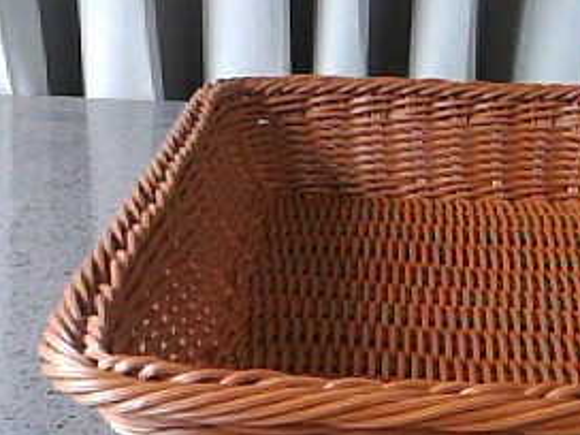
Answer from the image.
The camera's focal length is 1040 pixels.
Which sits further from the lens, the point at (x=282, y=84) or the point at (x=578, y=69)? Answer in a sentence.
The point at (x=578, y=69) is the farther one.
How far back from the lens is the point at (x=378, y=137)? Answer in cm. Tell me briefly.
55.3 centimeters.
What depth does the camera see the point at (x=425, y=90) at? Answer in cm. Answer in a sentence.
It's 54.8 centimeters away.
How far is the point at (x=41, y=101) beyond the point at (x=269, y=218) as seen from the camera? Answer in cm. Tell me briefly.
24.9 centimeters.
